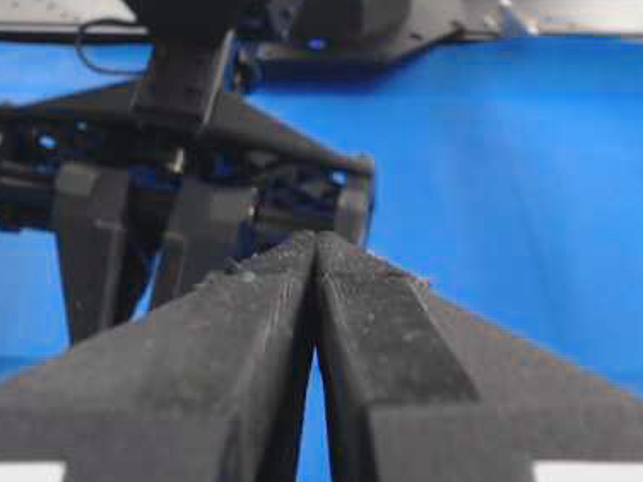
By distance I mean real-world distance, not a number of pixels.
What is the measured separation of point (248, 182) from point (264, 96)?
14.68 inches

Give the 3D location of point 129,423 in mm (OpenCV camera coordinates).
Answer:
(-11, 10, 60)

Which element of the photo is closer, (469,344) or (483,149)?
(469,344)

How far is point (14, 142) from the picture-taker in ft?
1.186

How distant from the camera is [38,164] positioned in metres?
0.365

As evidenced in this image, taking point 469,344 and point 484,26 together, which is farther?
point 484,26

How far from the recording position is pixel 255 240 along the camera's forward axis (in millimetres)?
343

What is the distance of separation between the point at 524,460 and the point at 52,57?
28.97 inches

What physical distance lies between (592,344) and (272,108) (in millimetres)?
273

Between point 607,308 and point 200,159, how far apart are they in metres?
0.284

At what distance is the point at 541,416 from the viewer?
6.1 cm

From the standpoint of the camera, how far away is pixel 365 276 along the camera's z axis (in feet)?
0.342

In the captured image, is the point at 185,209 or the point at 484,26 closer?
the point at 185,209

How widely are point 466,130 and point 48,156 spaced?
37.6 cm

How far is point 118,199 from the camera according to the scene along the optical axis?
0.334 metres

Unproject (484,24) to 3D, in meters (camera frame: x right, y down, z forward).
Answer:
(0.119, -0.157, 0.792)

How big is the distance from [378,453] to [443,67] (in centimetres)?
71.3

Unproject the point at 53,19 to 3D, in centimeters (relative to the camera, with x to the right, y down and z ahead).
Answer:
(-19.3, -16.0, 77.9)

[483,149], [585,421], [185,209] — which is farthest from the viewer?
[483,149]

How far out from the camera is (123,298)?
0.345 m

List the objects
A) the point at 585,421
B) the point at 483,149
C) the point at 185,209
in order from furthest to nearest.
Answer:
the point at 483,149 → the point at 185,209 → the point at 585,421

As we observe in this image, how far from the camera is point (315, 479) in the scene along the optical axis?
46.2 centimetres

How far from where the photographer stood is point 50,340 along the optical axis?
52.7cm
